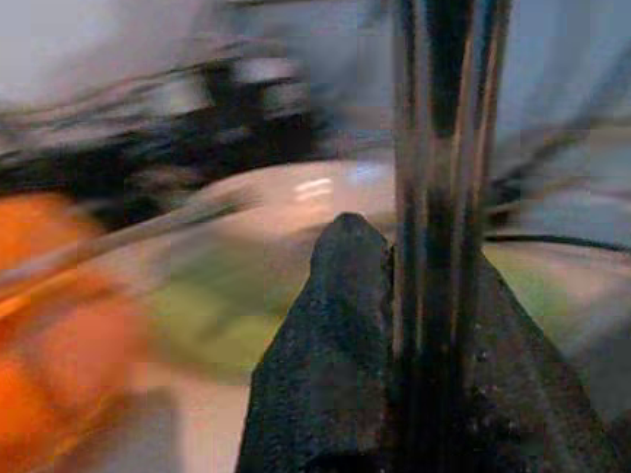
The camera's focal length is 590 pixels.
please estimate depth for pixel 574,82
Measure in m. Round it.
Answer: 0.39 meters
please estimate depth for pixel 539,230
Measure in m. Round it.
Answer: 0.42 meters
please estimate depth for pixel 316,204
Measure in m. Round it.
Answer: 0.35 meters
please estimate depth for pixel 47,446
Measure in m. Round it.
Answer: 0.22 meters
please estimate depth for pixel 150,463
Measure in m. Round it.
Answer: 0.24 meters
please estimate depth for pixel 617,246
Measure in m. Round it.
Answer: 0.39 meters
